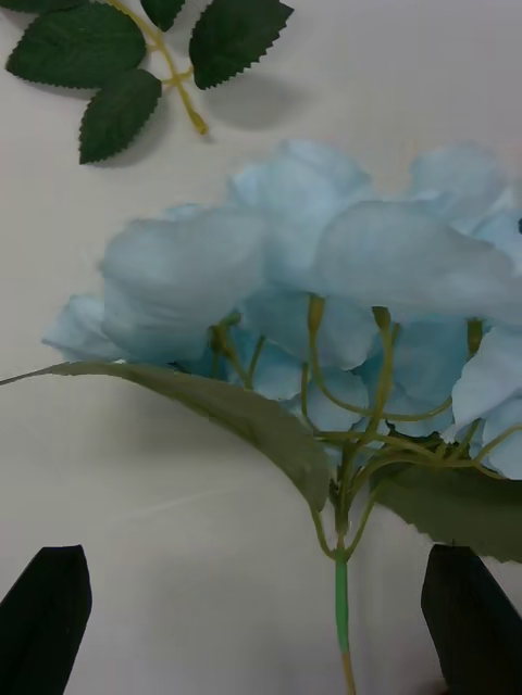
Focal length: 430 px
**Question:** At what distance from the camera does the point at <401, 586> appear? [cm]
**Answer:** 16.3 cm

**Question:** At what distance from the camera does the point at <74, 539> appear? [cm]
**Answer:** 16.9 cm

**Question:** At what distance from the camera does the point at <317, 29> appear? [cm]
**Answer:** 17.9 cm

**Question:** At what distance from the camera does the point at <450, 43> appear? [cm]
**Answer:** 17.7 cm

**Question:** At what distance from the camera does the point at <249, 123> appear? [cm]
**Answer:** 17.8 cm

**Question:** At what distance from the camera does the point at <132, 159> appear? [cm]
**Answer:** 17.8 cm

